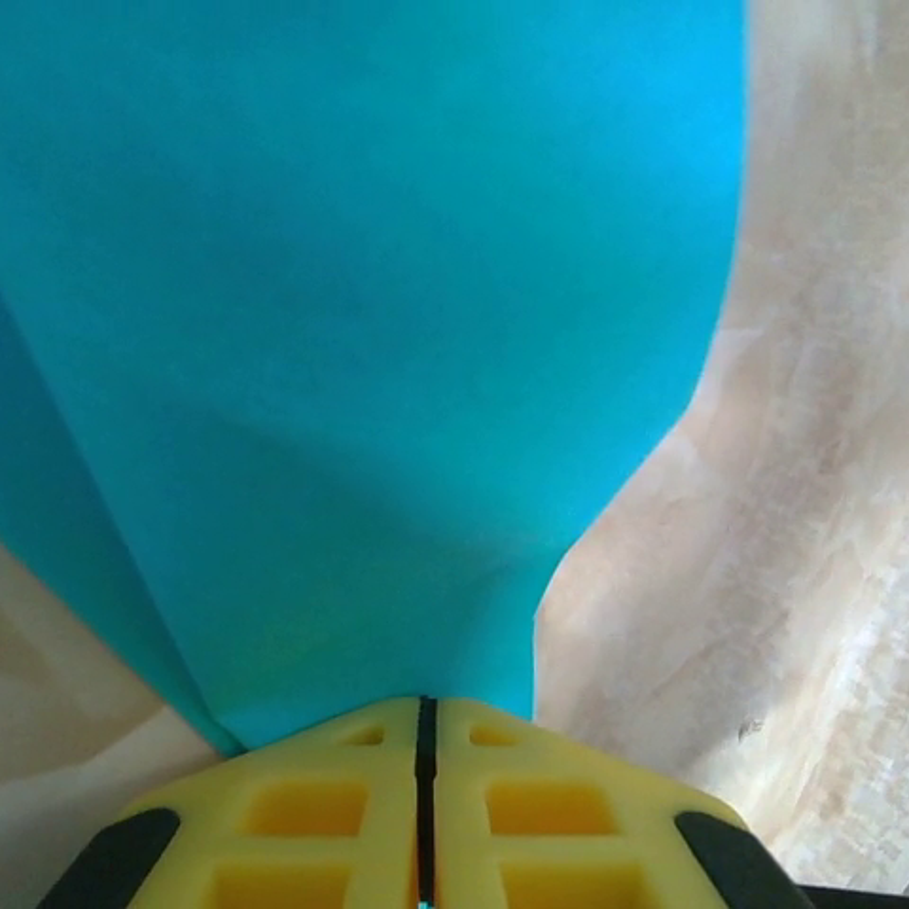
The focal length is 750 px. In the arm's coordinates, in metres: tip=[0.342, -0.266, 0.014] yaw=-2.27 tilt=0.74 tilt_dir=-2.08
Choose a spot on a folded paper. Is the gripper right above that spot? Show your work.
Folded paper: pixel (338, 322)
Going straight down, the gripper lands at: (414, 724)
Gap right in the picture ≈ -0.010 m
Gap up in the picture ≈ 0.051 m
Picture right, in the arm's axes = (cos(yaw), sin(yaw)) = (cos(-2.27), sin(-2.27)) = (-0.644, -0.765)
Picture up, in the arm's axes = (-sin(yaw), cos(yaw)) = (0.765, -0.644)
Move = gap right * picture right + gap up * picture up = -0.010 * (-0.644, -0.765) + 0.051 * (0.765, -0.644) = (0.045, -0.025) m
New position = tip + move = (0.342, -0.266) + (0.045, -0.025) = (0.387, -0.291) m
Distance to move = sqrt(0.045^2 + (-0.025)^2) = 0.051 m
Lined up (within 0.02 m)? 0.051 >= 0.02, so no
